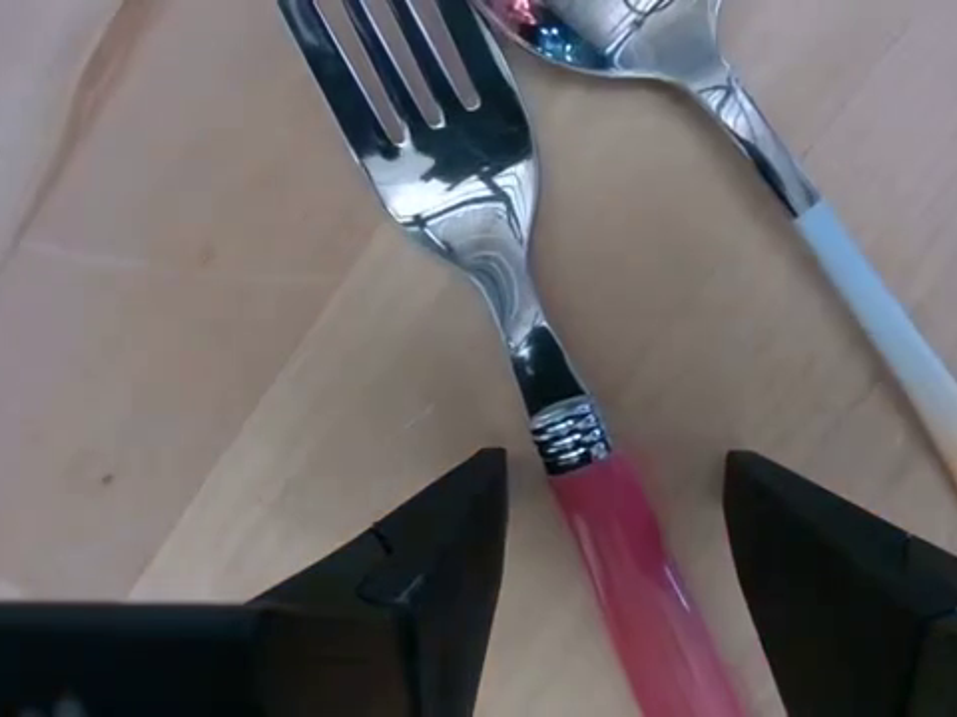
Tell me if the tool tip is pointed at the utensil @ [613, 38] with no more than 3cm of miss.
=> nope
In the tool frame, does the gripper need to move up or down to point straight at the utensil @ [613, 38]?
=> It's up in the gripper's frame.
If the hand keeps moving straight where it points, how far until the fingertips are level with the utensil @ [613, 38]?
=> Looks like 1.1cm.
